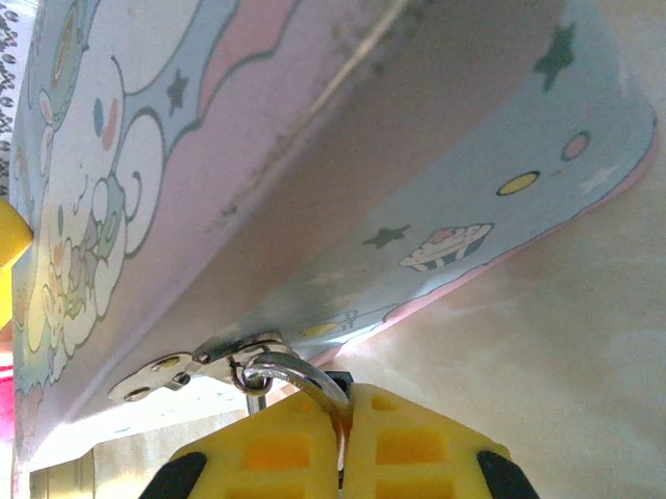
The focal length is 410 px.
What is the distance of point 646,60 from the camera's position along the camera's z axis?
77 millimetres

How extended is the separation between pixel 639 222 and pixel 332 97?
71 millimetres

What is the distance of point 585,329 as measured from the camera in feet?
0.270

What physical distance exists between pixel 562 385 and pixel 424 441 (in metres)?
0.036

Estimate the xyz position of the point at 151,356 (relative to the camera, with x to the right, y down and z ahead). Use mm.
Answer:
(-31, 17, 69)

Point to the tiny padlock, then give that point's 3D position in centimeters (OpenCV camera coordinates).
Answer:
(304, 370), at (-0.6, 2.2, 7.9)

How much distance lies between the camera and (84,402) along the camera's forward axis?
0.081 metres

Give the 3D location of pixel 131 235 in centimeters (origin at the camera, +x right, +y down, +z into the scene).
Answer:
(-3.1, -0.3, 6.3)

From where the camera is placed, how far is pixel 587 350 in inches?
3.22

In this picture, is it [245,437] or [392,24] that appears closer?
[392,24]

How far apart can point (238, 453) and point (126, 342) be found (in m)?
0.025

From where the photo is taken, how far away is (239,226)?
46mm

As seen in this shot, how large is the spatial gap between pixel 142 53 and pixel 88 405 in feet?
0.226

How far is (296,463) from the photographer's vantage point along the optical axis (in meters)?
0.071

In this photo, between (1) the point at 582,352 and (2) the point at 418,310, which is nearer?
(1) the point at 582,352

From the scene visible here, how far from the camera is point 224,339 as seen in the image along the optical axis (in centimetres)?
7.4

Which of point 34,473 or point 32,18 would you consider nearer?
point 34,473

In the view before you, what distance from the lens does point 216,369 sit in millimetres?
85
